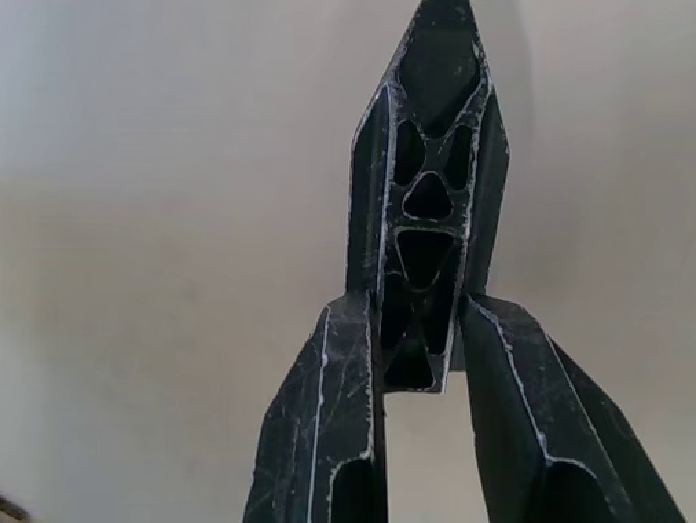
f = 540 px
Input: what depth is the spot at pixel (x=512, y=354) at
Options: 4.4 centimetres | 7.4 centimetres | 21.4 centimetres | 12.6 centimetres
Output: 7.4 centimetres
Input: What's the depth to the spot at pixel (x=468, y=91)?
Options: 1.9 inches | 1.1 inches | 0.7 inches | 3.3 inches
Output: 3.3 inches
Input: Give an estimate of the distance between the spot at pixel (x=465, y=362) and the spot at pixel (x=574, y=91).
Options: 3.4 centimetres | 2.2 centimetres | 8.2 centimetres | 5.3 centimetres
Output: 5.3 centimetres
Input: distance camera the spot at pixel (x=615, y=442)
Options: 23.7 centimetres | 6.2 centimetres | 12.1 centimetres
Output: 6.2 centimetres
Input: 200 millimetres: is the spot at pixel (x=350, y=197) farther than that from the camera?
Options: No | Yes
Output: No
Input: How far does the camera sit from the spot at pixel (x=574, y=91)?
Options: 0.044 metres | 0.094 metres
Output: 0.094 metres
